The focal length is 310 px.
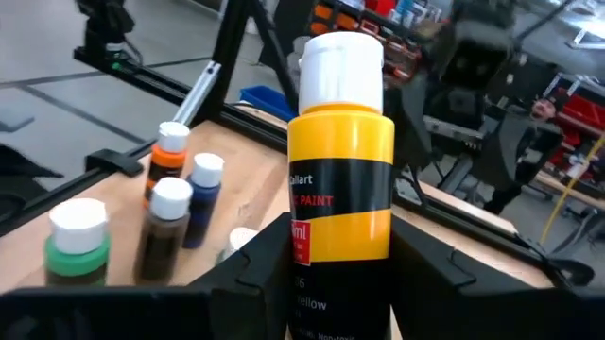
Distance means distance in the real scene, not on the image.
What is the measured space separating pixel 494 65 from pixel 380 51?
0.736 ft

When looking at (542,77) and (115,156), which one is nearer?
(115,156)

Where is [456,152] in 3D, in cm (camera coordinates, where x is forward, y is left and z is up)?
(28.5, -14.1, 1.8)

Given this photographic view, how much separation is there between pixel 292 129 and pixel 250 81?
310.9 cm

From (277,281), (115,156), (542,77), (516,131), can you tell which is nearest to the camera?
(277,281)

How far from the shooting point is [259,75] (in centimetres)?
335.8

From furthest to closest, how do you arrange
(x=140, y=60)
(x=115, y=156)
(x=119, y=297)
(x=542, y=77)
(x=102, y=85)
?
(x=542, y=77)
(x=102, y=85)
(x=140, y=60)
(x=115, y=156)
(x=119, y=297)

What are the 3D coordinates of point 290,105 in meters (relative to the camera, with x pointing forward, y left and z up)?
(0.546, 0.025, 0.119)

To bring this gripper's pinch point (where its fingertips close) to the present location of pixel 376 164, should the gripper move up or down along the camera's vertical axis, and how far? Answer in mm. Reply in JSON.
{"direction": "up", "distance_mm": 21}

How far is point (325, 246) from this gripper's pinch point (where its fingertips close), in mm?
29

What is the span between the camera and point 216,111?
1.857 ft

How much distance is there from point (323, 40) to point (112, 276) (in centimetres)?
27.0

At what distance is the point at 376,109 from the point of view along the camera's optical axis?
3.43 inches

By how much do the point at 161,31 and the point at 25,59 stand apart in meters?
1.555

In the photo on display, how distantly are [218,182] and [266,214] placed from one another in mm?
130

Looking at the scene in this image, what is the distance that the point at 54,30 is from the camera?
278.6 cm

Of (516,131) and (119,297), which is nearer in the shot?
(119,297)

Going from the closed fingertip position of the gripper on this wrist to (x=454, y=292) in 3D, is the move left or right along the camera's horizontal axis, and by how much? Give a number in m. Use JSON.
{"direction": "right", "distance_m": 0.017}

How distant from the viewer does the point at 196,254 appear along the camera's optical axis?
1.014 ft

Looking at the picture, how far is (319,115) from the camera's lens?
0.082 m

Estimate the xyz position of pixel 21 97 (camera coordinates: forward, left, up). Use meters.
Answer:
(1.807, 1.678, 0.441)

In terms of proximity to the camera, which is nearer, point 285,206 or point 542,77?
point 285,206

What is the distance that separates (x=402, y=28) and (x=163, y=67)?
2.104 m

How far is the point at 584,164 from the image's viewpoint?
2143 mm

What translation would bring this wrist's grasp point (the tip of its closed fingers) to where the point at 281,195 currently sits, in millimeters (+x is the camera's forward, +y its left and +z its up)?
(350, 46, -17)

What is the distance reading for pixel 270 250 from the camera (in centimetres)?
7.5

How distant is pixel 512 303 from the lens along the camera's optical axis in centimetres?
4.3
